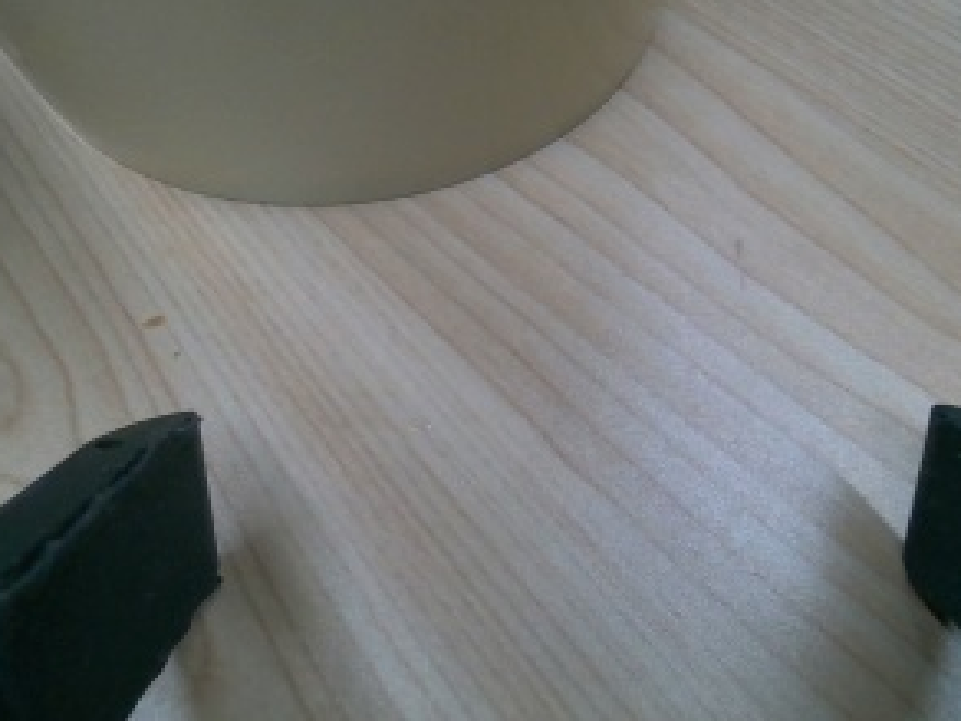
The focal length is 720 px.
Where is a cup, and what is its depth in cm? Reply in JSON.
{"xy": [284, 93], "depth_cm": 10.0}
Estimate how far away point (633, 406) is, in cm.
10.6
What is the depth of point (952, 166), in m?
0.127
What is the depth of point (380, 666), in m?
0.090
